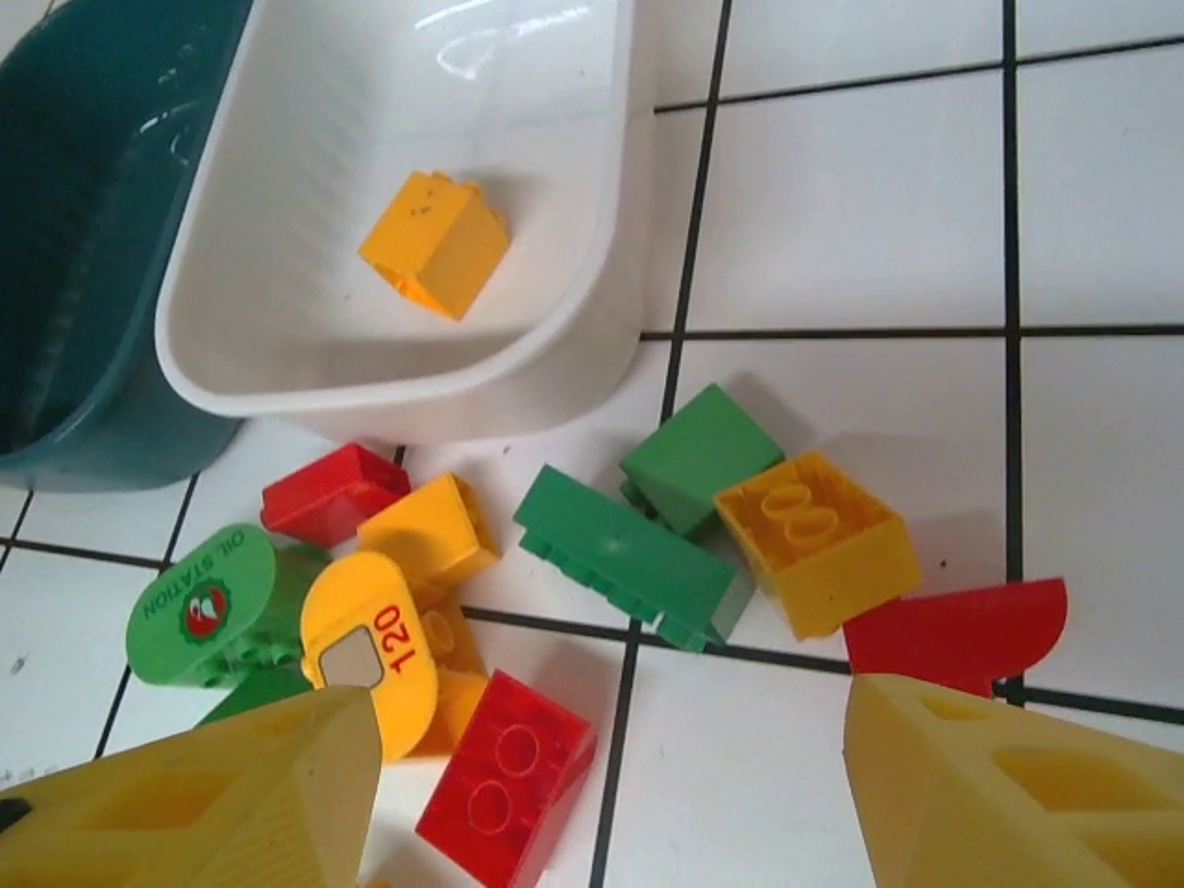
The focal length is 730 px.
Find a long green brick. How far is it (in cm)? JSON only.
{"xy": [620, 555], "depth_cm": 19.4}
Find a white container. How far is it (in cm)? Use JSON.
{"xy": [463, 110], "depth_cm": 32.0}
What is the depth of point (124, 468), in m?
0.27
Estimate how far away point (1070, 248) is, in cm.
21.2
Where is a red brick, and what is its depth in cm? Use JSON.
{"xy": [504, 777], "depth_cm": 19.2}
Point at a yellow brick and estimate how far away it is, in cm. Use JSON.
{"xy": [435, 241], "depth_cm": 25.5}
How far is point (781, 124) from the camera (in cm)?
26.2
